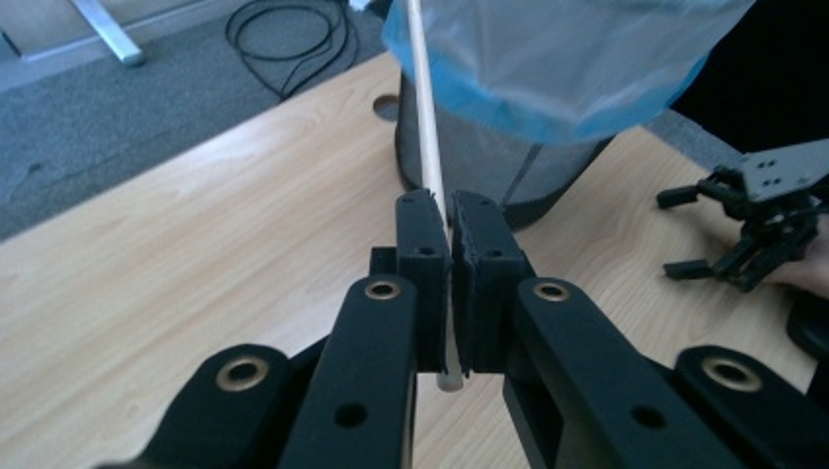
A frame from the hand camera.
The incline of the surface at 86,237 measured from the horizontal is 0 deg.
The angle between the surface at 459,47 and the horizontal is 79 deg.
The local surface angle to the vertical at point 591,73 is 5 deg.
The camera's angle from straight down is 31 deg.
